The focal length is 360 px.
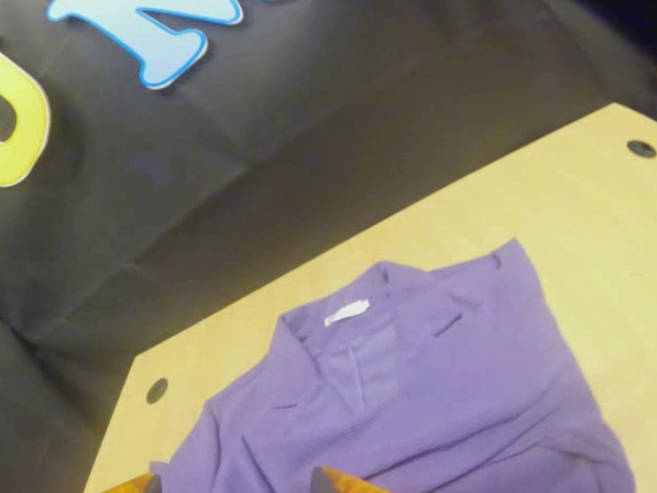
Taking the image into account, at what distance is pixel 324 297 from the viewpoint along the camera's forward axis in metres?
0.428

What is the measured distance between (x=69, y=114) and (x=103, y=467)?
64.3 cm

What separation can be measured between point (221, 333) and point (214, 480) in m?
0.294

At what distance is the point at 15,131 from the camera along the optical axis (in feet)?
1.244

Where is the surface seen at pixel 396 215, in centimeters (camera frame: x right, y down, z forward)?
(10.5, -5.6, 53.1)

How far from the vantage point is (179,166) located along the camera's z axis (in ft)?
1.514

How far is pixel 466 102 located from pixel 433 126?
0.069 m

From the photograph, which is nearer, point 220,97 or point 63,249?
point 220,97

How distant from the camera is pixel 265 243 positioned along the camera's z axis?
54.3 centimetres

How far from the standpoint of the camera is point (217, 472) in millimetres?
265

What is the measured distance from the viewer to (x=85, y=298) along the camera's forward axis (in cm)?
56.8

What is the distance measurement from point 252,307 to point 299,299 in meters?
0.100

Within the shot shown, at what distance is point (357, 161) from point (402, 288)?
21.4 cm

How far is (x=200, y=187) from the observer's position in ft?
1.582

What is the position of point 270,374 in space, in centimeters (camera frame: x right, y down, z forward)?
(-6.1, 16.0, 36.4)

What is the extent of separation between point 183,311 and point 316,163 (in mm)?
404

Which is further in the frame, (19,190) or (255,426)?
(19,190)

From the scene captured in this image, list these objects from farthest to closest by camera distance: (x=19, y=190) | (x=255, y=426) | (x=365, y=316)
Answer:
(x=19, y=190)
(x=365, y=316)
(x=255, y=426)

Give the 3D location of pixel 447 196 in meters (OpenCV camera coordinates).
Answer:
(0.178, -0.088, 0.501)

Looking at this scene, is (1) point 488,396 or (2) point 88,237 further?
(2) point 88,237

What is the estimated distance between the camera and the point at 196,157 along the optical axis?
455 millimetres

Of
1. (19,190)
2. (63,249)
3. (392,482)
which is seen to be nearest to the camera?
(392,482)

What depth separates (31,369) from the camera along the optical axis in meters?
0.565
